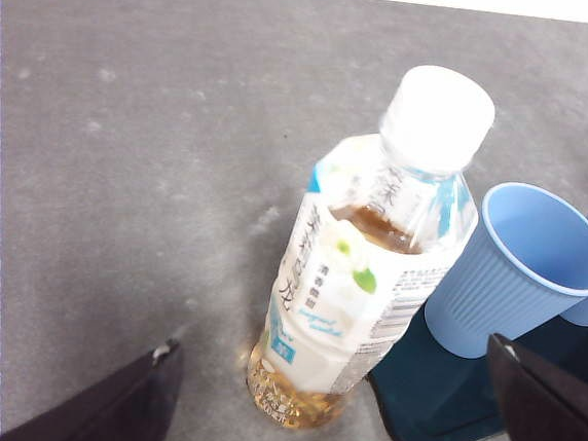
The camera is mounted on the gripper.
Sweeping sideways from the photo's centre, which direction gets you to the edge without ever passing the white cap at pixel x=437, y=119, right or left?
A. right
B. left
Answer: B. left
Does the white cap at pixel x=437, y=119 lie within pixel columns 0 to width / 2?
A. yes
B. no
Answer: B. no
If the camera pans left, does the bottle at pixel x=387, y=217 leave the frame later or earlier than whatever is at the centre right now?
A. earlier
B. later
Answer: A. earlier
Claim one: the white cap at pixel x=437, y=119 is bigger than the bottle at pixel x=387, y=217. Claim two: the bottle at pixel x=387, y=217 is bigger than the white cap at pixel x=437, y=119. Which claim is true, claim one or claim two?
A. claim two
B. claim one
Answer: A. claim two
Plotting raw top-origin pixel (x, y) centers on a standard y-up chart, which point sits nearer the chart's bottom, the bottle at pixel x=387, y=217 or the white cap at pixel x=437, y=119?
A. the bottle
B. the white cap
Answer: B. the white cap
